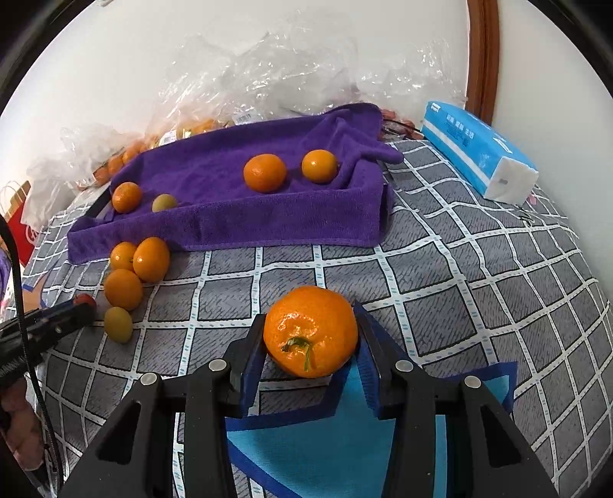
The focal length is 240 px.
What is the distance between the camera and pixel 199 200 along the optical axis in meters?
0.216

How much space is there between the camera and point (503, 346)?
93 mm

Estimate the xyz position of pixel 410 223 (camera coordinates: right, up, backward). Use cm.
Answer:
(7.4, 2.8, -16.3)

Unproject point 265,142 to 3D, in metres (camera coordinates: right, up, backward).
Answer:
(-0.062, 0.161, -0.289)

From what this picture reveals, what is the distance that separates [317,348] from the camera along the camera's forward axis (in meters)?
0.087

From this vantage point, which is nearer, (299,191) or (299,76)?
(299,191)

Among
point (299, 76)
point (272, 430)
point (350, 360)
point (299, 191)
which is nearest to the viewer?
point (272, 430)

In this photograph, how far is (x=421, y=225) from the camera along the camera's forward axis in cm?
16.0

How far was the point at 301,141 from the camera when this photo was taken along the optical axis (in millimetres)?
273

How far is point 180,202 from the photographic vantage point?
0.720ft

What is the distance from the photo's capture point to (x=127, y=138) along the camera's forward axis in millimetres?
330

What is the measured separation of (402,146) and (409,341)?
0.248 meters

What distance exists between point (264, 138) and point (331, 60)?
0.477ft

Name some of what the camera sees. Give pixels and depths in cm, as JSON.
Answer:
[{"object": "towel", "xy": [238, 191], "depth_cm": 21.8}, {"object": "mandarin", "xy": [310, 331], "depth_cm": 8.8}, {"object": "mat", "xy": [440, 268], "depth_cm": 13.3}]

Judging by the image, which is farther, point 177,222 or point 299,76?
point 299,76

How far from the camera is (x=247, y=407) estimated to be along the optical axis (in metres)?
0.064

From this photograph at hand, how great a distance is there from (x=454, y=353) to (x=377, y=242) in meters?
0.089

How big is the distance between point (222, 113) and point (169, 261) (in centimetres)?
28.8
